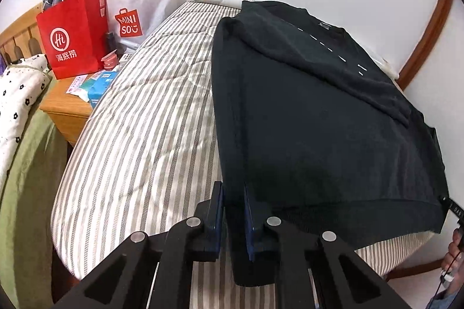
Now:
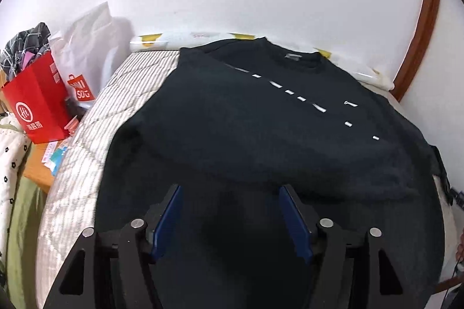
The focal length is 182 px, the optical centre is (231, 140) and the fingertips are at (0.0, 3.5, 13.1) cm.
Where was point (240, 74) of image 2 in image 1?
[292, 26]
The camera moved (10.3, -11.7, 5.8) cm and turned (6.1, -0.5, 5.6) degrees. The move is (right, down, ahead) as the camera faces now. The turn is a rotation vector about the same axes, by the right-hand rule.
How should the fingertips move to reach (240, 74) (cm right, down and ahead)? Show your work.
Match in image 1: (292, 26)
Lens distortion: too large to triangulate
Depth ≈ 31.1 cm
Right of the camera ≈ 1.6 cm
Down from the camera ≈ -11.8 cm
From the fingertips = (right, down, depth) - fingertips = (1.6, -11.8, 31.1) - (0.0, 3.5, 13.1) = (1.6, -15.3, 18.0) cm
If I closed now, would that point be between the fingertips? no
